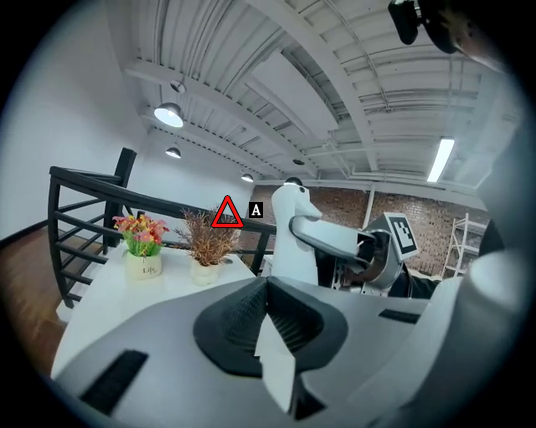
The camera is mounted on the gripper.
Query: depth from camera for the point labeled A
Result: Roughly 7.92 meters
